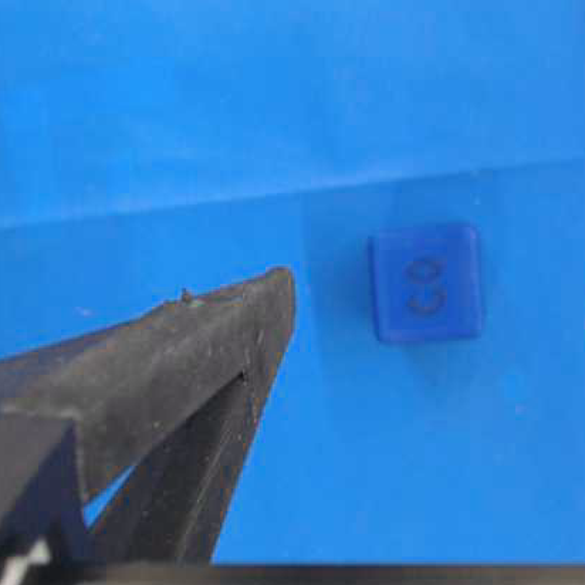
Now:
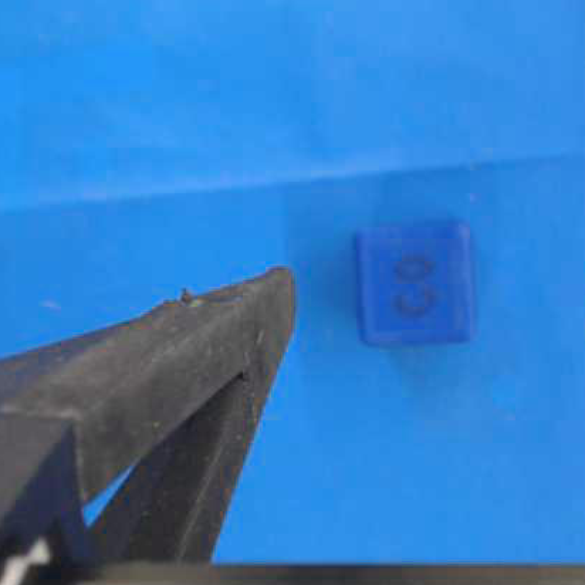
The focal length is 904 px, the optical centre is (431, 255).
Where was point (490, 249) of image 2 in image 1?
[496, 250]
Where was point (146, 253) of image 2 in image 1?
[165, 259]
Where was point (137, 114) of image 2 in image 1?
[154, 125]
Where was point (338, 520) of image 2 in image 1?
[353, 514]
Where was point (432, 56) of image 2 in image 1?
[437, 65]
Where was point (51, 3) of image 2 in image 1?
[70, 20]
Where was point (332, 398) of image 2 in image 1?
[346, 396]
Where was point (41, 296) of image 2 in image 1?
[64, 302]
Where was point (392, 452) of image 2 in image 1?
[404, 447]
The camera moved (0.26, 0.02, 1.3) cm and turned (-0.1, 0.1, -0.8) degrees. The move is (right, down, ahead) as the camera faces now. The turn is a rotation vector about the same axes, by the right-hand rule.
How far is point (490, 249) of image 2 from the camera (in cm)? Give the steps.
In image 1: (496, 250)
Lens distortion: small
With the camera's turn undone = (496, 250) rotated by (0.1, -0.1, 0.8) degrees = (494, 249)
Parallax in x = 494 - 490 = 4 px, too small to triangulate
Estimated depth ≈ 34.5 cm
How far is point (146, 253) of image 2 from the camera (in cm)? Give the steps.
In image 1: (165, 259)
Lens distortion: small
With the camera's turn undone = (165, 259) rotated by (0.1, -0.1, 0.8) degrees = (163, 254)
Parallax in x = 163 - 146 = 17 px
Pixels from centre = 163 - 431 = -268 px
Depth = (focal length * move right - pixels from centre * move ahead) / parallax = (904 * 0.26 - (-268) * 1.3) / 17 = (235.04 - (-348.4)) / 17 = 583.44 / 17 = 34.3 cm
